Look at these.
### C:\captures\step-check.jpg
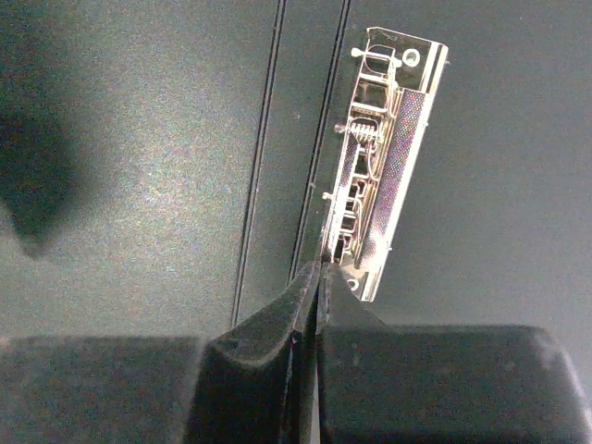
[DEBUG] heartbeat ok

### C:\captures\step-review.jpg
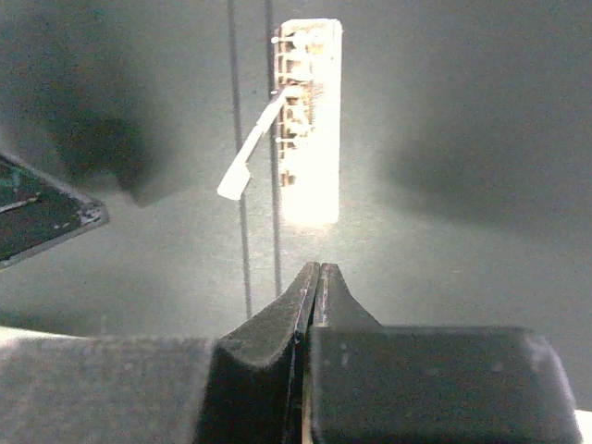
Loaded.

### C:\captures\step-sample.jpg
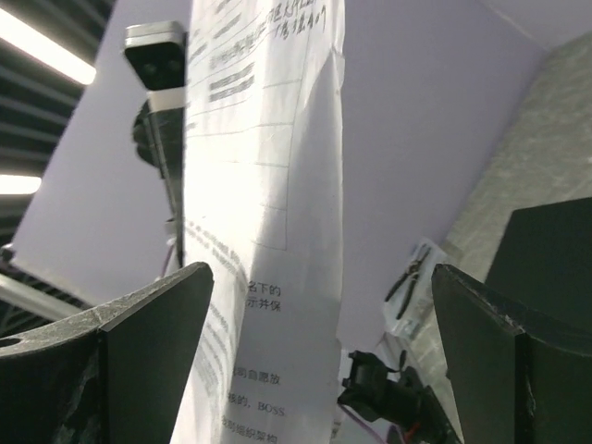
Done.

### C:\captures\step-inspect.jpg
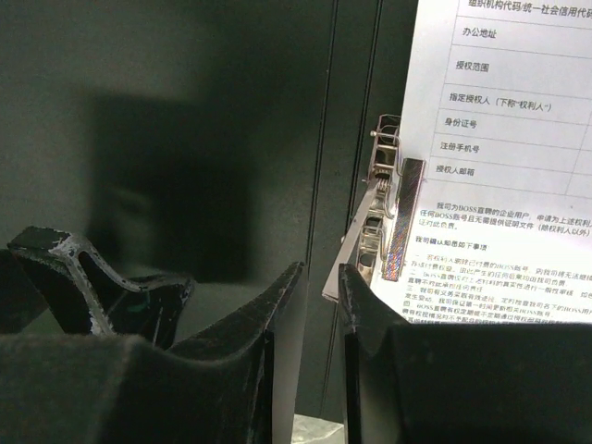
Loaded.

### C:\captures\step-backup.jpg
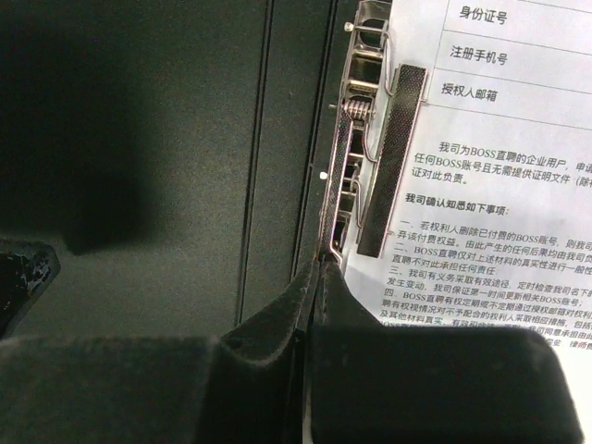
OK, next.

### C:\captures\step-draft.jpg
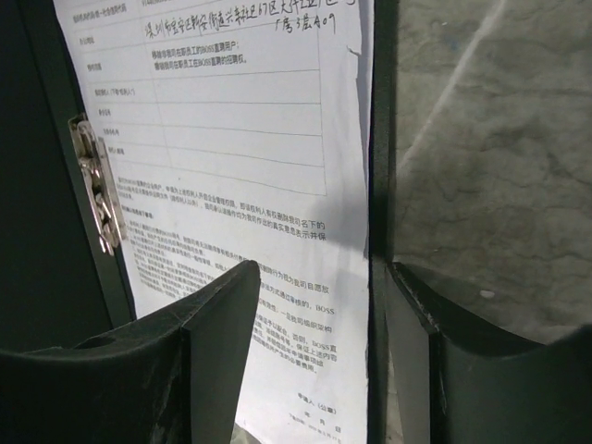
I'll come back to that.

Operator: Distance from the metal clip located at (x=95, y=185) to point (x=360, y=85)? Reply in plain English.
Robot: That's roughly 22.4 centimeters.
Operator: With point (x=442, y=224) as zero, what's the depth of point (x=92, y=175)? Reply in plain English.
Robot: Estimated 15.6 centimeters.
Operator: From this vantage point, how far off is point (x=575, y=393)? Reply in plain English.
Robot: Depth: 3.5 centimeters.
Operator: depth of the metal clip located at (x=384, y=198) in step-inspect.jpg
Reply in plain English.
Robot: Roughly 20.1 centimeters.
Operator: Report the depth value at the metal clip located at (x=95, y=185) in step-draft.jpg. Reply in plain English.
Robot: I'd say 28.9 centimeters.
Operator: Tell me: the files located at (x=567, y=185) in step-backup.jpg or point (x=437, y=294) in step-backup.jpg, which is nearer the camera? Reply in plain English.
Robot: Looks like the files located at (x=567, y=185) in step-backup.jpg.
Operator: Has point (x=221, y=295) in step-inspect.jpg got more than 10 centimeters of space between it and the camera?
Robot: yes
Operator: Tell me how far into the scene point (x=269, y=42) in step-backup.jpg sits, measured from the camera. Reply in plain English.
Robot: Roughly 13.0 centimeters.
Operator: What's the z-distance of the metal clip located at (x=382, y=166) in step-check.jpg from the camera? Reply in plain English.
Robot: Roughly 14.0 centimeters from the viewpoint.
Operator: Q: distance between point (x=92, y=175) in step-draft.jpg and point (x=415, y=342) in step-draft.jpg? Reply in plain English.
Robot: Best guess: 26.2 centimeters.
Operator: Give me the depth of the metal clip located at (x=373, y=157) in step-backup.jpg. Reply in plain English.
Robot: The depth is 13.7 centimeters.
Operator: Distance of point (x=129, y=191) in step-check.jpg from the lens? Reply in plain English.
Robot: Its depth is about 14.6 centimeters.
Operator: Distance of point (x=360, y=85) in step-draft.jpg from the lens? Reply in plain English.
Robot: It's about 13.1 centimeters away.
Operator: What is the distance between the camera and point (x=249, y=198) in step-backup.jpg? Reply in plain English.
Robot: Approximately 15.2 centimeters.
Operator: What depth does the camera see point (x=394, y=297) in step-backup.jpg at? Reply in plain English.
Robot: Its depth is about 15.9 centimeters.
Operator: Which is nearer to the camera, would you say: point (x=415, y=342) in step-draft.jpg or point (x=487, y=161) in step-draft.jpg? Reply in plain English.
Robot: It looks like point (x=415, y=342) in step-draft.jpg is nearer.
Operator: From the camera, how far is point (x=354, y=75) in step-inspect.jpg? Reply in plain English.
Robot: That's 18.7 centimeters.
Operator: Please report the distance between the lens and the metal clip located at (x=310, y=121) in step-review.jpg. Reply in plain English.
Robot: Its depth is about 20.5 centimeters.
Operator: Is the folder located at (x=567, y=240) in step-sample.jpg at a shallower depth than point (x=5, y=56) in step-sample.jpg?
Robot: yes
